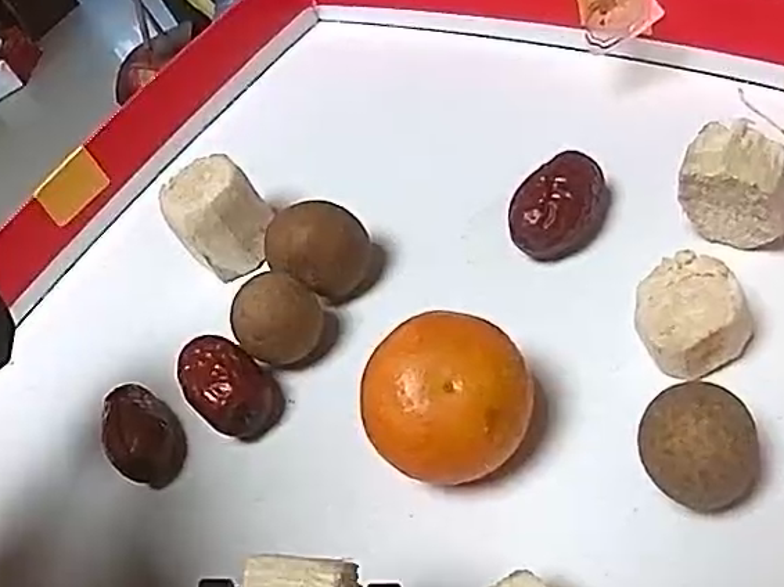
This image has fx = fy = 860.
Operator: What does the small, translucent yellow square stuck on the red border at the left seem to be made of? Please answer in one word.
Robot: Plastic
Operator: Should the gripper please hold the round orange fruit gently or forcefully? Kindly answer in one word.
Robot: Gently
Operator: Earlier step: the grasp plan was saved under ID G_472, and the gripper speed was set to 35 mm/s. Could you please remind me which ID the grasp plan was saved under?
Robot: It was G_472.
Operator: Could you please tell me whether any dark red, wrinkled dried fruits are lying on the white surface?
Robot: Yes, there are dark red, wrinkled dried fruits on the white surface.
